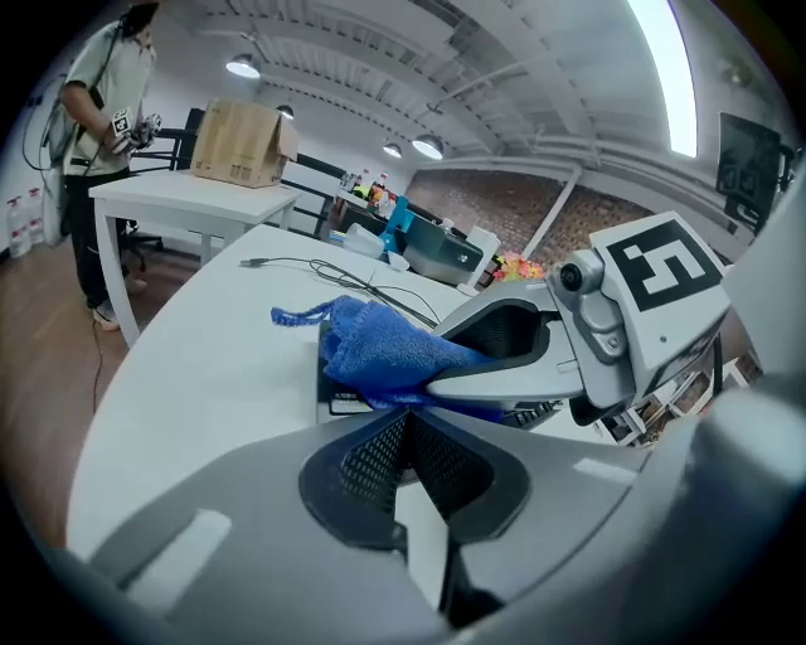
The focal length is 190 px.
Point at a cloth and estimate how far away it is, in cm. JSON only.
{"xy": [372, 348], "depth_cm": 10.2}
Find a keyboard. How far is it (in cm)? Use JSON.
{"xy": [343, 398], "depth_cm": 11.4}
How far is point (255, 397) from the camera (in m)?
0.101
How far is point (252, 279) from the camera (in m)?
0.183
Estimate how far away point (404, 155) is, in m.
4.254
